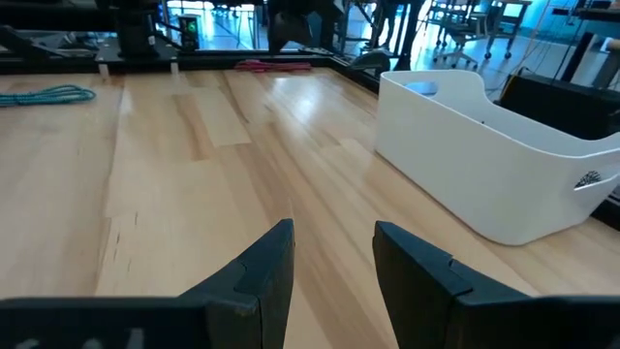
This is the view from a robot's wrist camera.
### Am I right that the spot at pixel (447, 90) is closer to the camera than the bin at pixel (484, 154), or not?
no

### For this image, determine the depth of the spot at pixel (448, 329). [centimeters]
6.1cm, roughly.

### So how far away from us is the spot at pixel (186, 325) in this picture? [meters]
0.036m or so.

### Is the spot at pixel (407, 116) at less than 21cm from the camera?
no

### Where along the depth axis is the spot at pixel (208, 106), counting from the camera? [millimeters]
About 436mm.

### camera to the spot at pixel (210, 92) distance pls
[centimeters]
Around 48.3cm.

